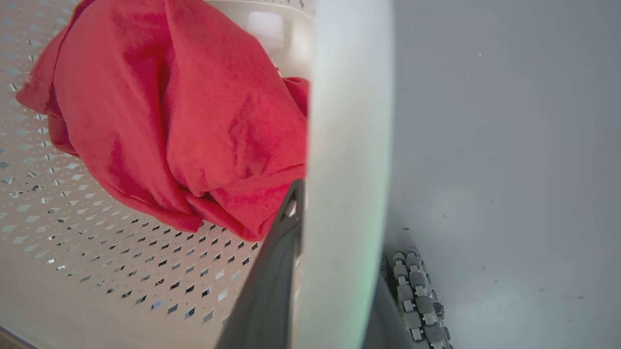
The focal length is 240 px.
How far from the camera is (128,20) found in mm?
142

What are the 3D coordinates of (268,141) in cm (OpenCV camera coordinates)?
(-2.7, -2.2, 16.4)

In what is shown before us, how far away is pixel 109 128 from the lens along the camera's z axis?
6.31 inches

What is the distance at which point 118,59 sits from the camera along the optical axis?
0.468ft

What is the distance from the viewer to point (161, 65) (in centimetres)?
15.5

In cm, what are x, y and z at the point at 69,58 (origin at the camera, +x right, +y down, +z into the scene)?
(-15.4, -7.5, 14.9)

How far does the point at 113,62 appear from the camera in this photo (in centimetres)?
14.5

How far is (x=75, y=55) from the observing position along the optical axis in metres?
0.148

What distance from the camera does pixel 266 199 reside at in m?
0.177

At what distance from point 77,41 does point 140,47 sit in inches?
1.65

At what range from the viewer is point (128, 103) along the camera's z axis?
150 mm

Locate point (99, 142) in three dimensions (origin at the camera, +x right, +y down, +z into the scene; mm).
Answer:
(-144, -22, 164)

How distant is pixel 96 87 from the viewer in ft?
0.499
